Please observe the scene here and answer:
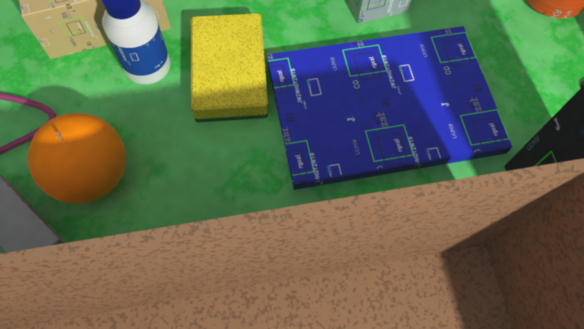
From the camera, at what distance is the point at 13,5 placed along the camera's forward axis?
21.61 inches

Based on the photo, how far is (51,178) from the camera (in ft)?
1.328

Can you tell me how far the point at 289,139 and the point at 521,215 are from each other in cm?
20.6

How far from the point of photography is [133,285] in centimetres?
35.5

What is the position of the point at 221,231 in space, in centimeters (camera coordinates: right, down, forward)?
(-3.9, 3.7, 28.0)

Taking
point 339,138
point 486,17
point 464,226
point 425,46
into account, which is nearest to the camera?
point 464,226

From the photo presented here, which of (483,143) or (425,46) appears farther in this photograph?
(425,46)

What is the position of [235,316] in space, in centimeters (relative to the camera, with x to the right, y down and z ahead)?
(-4.6, 12.4, 42.0)

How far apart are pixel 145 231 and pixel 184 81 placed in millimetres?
269

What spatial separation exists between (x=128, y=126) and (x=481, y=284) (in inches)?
13.84

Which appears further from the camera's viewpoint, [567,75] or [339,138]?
[567,75]

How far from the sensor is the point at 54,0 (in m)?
0.469

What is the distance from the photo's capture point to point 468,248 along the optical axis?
0.447 m

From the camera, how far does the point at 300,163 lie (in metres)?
0.464

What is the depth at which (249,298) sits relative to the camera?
42.6 centimetres

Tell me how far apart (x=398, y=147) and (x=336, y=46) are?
0.413ft

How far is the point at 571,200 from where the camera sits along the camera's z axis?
318mm

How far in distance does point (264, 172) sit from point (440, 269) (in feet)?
0.586

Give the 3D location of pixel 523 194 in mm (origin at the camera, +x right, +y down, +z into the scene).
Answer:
(145, 19, 321)

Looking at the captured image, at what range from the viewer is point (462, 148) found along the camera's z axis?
0.474 m

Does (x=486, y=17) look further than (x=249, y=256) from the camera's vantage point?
Yes

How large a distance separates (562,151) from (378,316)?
0.635 ft

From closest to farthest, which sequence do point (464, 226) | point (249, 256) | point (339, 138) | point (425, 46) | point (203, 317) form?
1. point (249, 256)
2. point (464, 226)
3. point (203, 317)
4. point (339, 138)
5. point (425, 46)
